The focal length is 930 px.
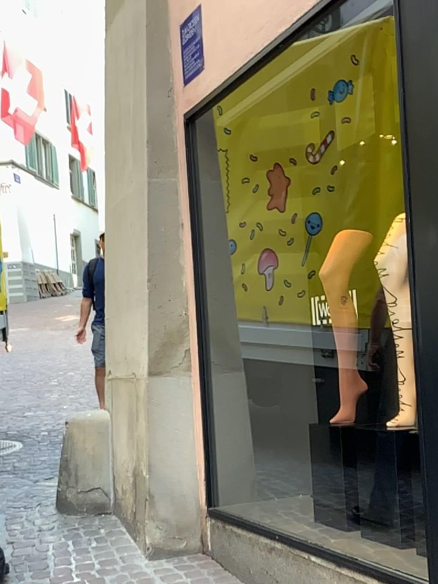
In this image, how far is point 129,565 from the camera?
3.97m

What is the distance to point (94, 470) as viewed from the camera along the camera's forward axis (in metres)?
4.69

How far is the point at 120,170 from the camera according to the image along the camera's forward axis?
4.48 metres

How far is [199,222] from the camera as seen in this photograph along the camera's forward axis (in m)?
4.28

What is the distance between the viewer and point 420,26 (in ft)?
8.11

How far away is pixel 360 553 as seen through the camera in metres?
2.94

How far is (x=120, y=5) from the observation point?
447 centimetres

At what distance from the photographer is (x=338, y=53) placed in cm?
355

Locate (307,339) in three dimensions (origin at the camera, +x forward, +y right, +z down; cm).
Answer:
(425, 41, 22)

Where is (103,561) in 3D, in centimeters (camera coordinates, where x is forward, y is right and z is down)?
(402, -51, 119)

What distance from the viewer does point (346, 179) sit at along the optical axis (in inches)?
157

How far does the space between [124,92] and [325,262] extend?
56.1 inches

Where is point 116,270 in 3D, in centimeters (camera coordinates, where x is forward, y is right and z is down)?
(454, -50, -10)
